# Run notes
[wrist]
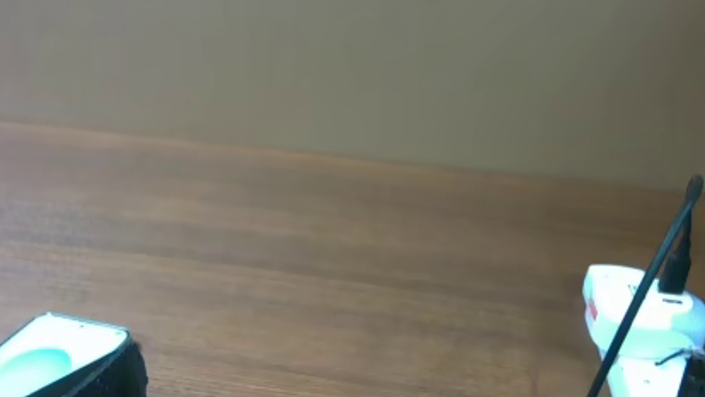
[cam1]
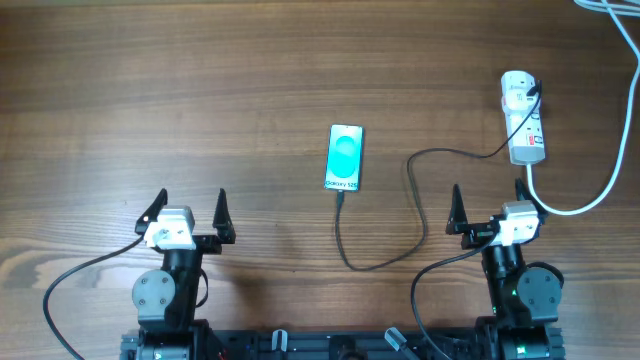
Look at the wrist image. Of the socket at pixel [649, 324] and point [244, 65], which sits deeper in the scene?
Point [244, 65].
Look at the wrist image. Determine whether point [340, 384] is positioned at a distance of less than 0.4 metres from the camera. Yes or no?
Yes.
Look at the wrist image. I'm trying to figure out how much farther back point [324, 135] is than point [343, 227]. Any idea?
0.139 metres.
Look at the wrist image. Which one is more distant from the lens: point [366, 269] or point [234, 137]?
Point [234, 137].
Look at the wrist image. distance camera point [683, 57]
0.535 metres.
